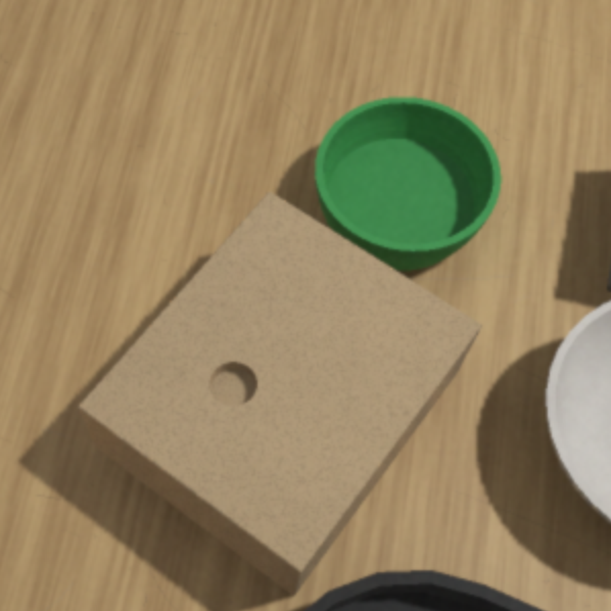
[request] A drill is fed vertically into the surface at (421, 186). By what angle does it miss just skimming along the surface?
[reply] 90 degrees
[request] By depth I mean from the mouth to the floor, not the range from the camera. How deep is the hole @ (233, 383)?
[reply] 6 mm
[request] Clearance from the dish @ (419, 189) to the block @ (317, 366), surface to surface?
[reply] 14 mm
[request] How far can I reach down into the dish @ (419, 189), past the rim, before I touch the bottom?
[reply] 19 mm
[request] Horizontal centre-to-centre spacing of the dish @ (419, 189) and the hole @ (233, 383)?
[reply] 124 mm
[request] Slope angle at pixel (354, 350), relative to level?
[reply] 0 degrees
